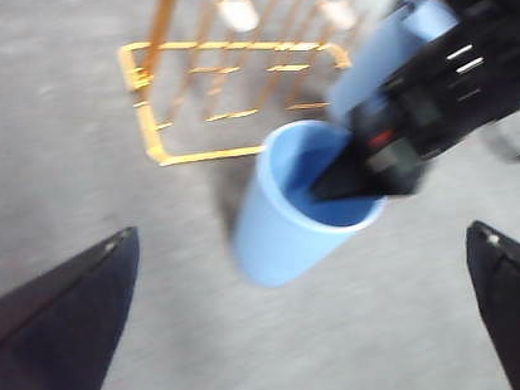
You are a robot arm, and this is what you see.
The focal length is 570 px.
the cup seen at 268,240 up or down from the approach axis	down
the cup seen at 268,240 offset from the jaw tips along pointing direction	195 millimetres
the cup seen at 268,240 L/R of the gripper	left
